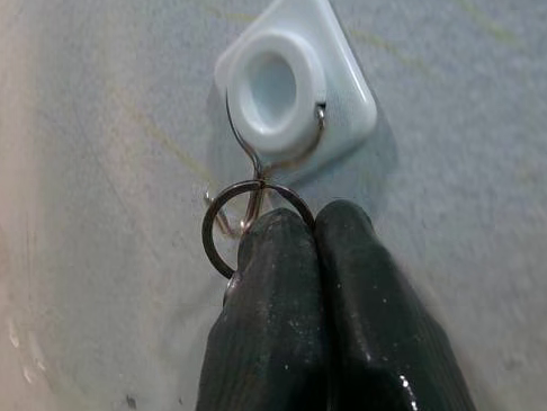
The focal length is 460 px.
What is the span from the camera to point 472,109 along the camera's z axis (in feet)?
0.29

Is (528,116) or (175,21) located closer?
(528,116)

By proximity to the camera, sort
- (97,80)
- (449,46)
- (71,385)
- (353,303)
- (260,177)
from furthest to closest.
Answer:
(71,385)
(97,80)
(260,177)
(449,46)
(353,303)

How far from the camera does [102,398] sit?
0.20m

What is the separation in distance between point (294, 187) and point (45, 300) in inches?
6.74

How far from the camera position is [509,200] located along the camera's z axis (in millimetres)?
86

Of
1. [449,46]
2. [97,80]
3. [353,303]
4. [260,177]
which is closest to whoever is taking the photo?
[353,303]

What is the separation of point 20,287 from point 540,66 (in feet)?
0.87

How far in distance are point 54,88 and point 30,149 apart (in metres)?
0.04

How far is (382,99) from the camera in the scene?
10.1 centimetres

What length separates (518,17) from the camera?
81 mm

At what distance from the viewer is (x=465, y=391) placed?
0.201 feet

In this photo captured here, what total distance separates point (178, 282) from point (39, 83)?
0.368ft

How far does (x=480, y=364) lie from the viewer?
0.09 metres

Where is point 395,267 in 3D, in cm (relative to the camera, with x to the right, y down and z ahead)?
(2.2, 1.1, 8.1)

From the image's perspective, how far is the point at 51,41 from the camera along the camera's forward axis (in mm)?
186

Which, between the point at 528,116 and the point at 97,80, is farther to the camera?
the point at 97,80

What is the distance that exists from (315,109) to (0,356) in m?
0.31

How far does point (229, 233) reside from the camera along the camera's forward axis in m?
0.14

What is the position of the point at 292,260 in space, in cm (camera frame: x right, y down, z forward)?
(0.3, 0.9, 7.5)

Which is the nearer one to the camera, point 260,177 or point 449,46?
point 449,46

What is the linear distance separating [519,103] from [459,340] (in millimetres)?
50

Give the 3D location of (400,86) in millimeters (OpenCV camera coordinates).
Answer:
(27, -26, 98)
